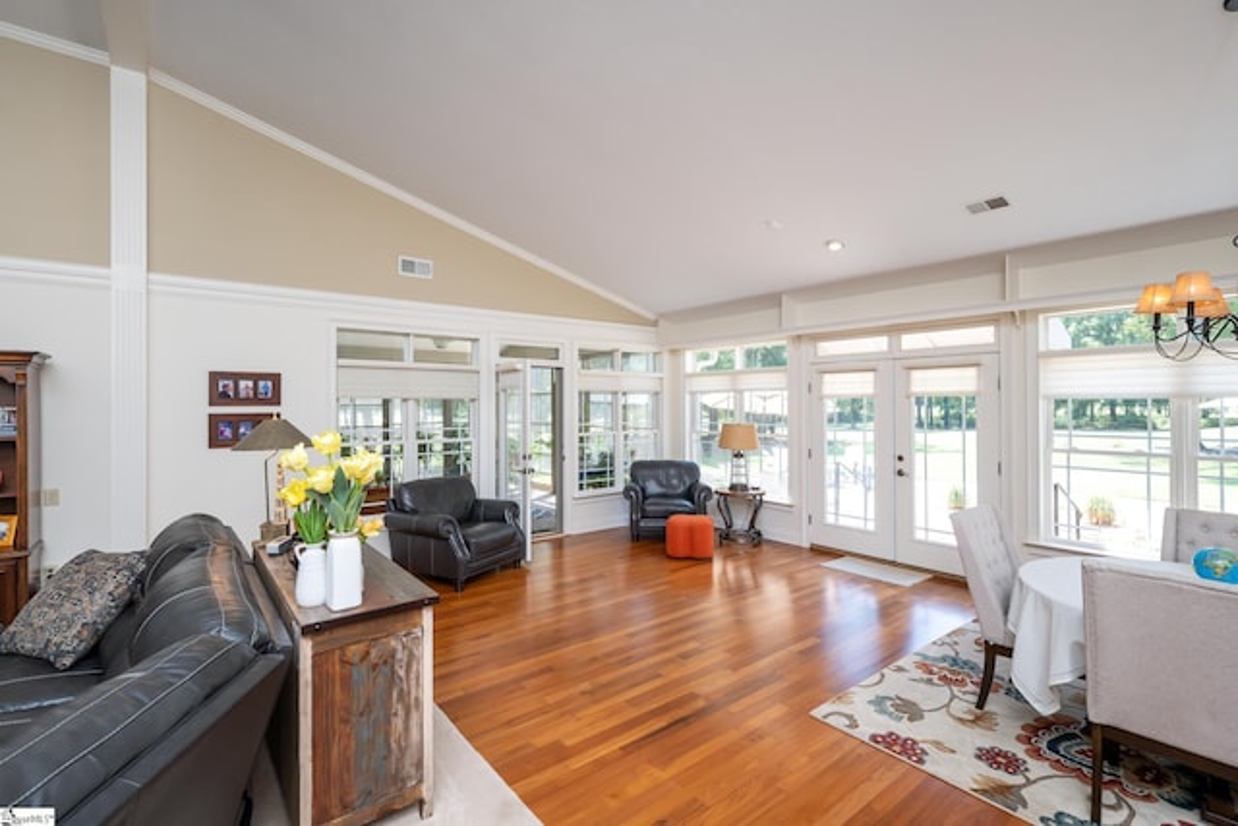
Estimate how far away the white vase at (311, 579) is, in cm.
206.4
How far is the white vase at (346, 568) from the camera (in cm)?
203.9
